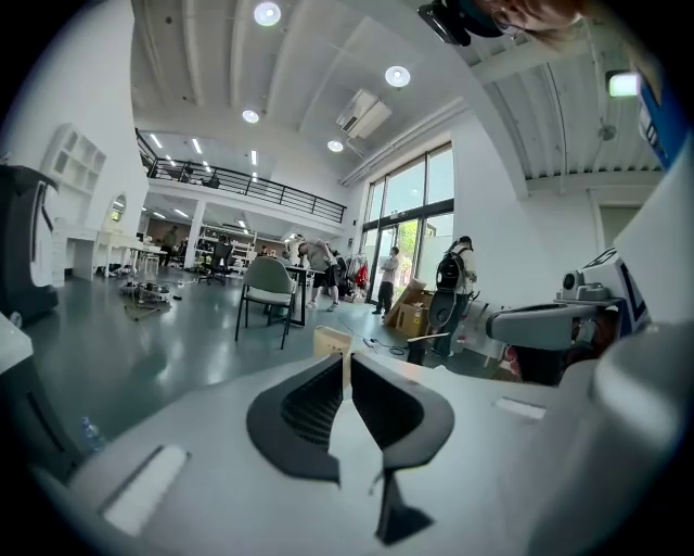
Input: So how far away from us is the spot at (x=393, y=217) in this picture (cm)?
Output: 452.5 centimeters
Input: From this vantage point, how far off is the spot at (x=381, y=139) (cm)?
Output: 466.9 centimeters
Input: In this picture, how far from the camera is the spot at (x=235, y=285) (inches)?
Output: 147.5 inches
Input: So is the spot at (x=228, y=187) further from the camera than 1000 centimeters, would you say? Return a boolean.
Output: False
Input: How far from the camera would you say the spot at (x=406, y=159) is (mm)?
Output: 4131 millimeters
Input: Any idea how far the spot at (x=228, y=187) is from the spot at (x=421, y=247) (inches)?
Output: 272.1 inches
